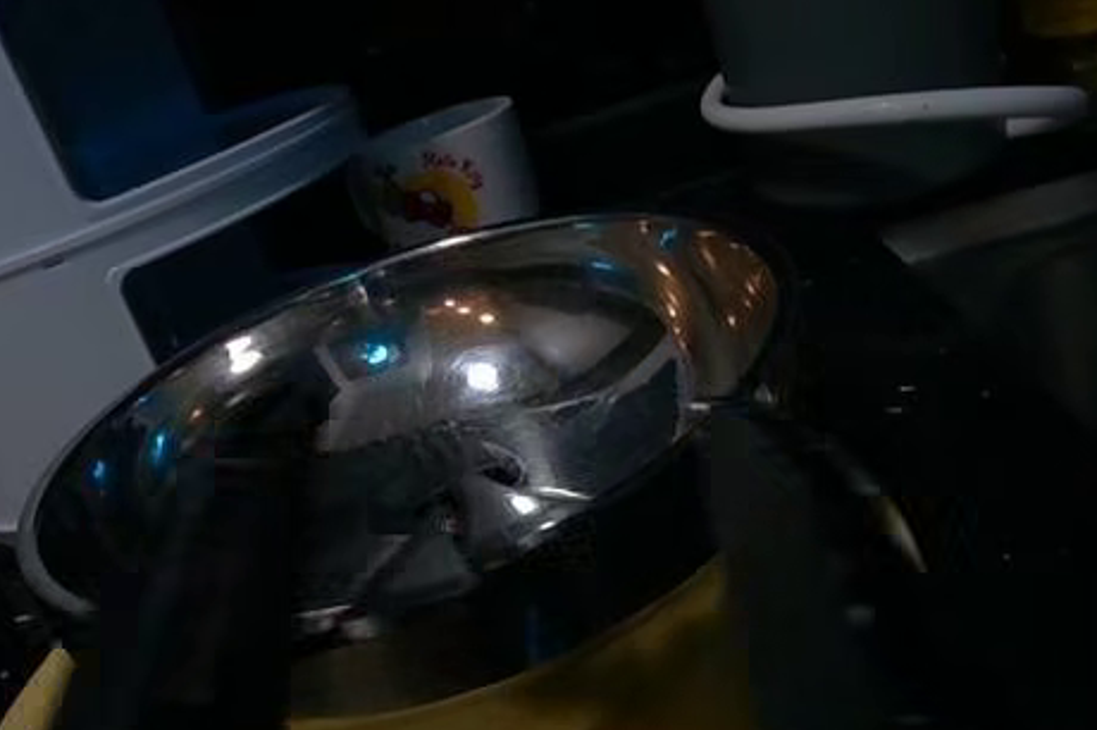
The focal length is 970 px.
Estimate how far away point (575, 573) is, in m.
0.131
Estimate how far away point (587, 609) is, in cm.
13.4
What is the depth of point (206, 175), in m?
0.360
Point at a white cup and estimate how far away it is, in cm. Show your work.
Position in the image: (451, 172)
Endpoints: (354, 194), (526, 153)
Span in the image = √((526 - 354)² + (194 - 153)²) = 177 px
Real span ≈ 9.0 cm
Distance from the camera = focal length × real span / span in the image = 970 × 9.0 / 177 = 49.3 cm
